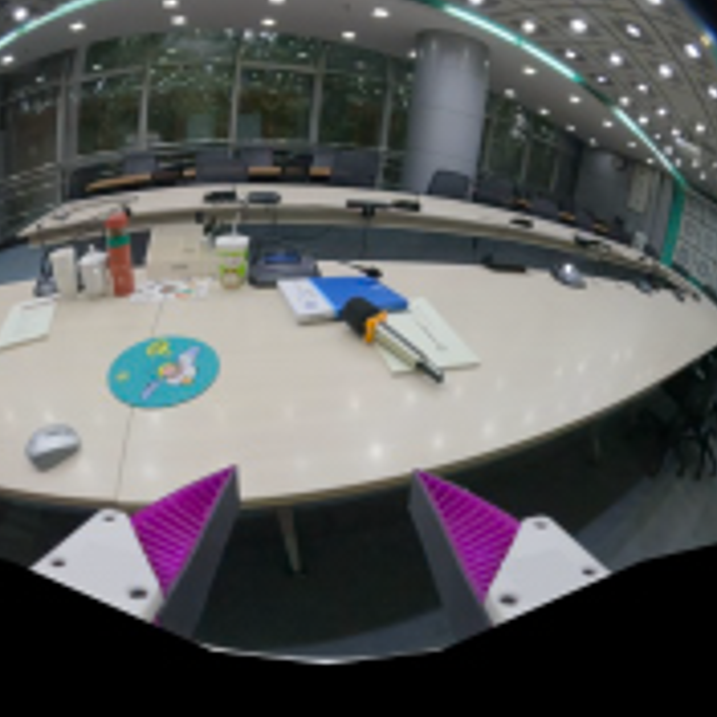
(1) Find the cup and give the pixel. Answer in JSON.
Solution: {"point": [234, 258]}
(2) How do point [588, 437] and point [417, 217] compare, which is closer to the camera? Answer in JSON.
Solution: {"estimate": "point [588, 437]"}
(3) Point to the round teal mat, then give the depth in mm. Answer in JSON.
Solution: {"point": [164, 372], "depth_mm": 581}
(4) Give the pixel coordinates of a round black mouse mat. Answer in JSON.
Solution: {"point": null}
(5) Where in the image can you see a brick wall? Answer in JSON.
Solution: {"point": null}
